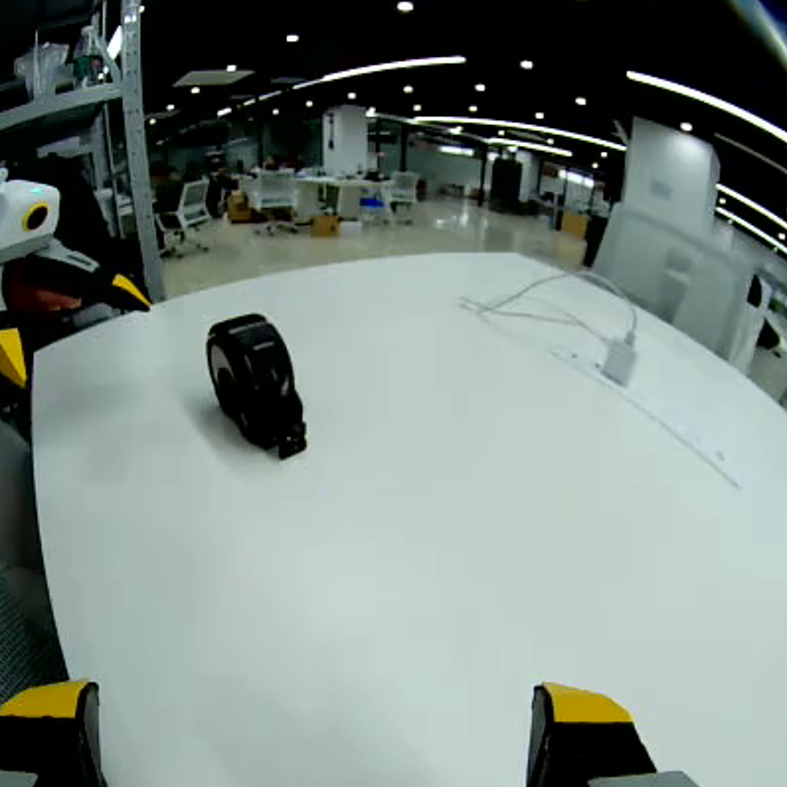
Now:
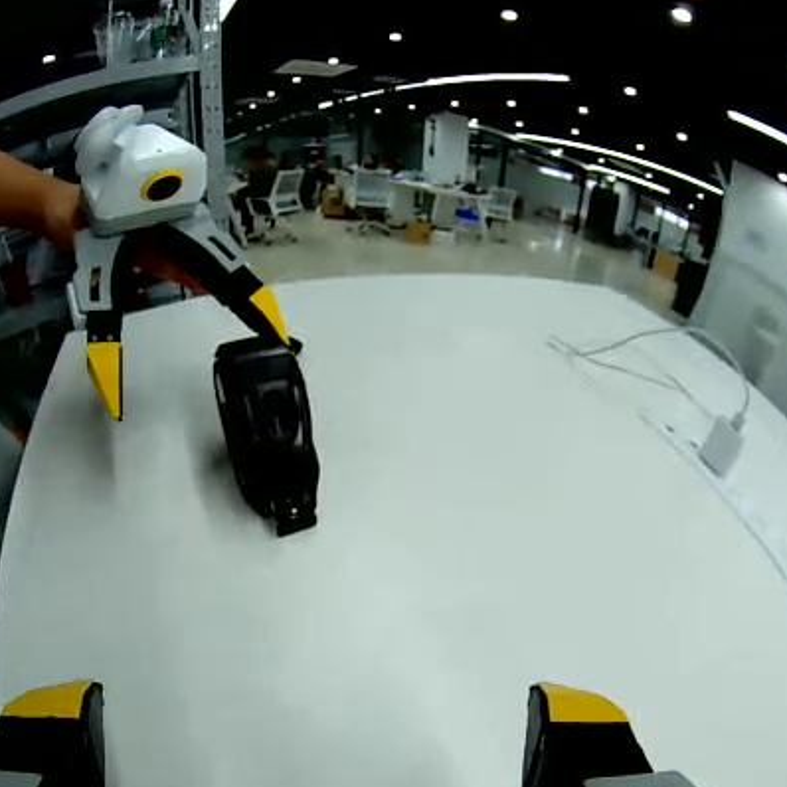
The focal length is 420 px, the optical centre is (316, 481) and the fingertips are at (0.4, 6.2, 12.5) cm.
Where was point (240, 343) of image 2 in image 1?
[230, 321]
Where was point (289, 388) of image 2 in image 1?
[276, 346]
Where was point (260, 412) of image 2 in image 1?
[258, 365]
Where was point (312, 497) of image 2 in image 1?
[301, 427]
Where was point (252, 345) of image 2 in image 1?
[240, 321]
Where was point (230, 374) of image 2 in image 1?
[227, 343]
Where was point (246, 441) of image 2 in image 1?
[244, 392]
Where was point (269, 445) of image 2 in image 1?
[265, 391]
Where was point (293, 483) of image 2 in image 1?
[284, 419]
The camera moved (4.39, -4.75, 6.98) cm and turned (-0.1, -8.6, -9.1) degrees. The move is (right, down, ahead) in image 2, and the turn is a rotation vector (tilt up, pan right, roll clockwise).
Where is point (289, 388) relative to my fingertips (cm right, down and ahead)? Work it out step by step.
Same point in image 1: (276, 346)
Lens distortion: small
Without the rotation = (276, 346) rotated by (0.1, 8.6, 9.1) degrees = (361, 345)
Shift in x = 361 - 289 = 72 px
Pixels from centre = 361 - 316 = 45 px
Depth = (focal length * move right - pixels from centre * move ahead) / shift = (420 * 4.39 - 45 * 6.98) / 72 = (1843.8 - 314.1) / 72 = 1529.7 / 72 = 21.2 cm
Right of the camera = (x - centre x) * depth / focal length = (289 - 316) * 21.2 / 420 = -1.4 cm
Down from the camera = (y - centre y) * depth / focal length = (388 - 481) * 21.2 / 420 = -4.7 cm
Offset = (right, down, depth) - fingertips = (-1.4, -4.7, 21.2) - (0.4, 6.2, 12.5) = (-1.8, -10.9, 8.7) cm
Would the fingertips close on that exact spot? no
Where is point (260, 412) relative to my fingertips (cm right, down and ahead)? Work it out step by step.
Same point in image 1: (258, 365)
Lens distortion: small
Without the rotation = (258, 365) rotated by (0.1, 8.6, 9.1) degrees = (340, 362)
Shift in x = 340 - 260 = 80 px
Pixels from centre = 340 - 316 = 24 px
Depth = (focal length * move right - pixels from centre * move ahead) / shift = (420 * 4.39 - 24 * 6.98) / 80 = (1843.8 - 167.52) / 80 = 1676.28 / 80 = 21.0 cm
Right of the camera = (x - centre x) * depth / focal length = (260 - 316) * 21.0 / 420 = -2.8 cm
Down from the camera = (y - centre y) * depth / focal length = (412 - 481) * 21.0 / 420 = -3.5 cm
Offset = (right, down, depth) - fingertips = (-2.8, -3.5, 21.0) - (0.4, 6.2, 12.5) = (-3.2, -9.7, 8.5) cm
Would the fingertips close on that exact spot? no
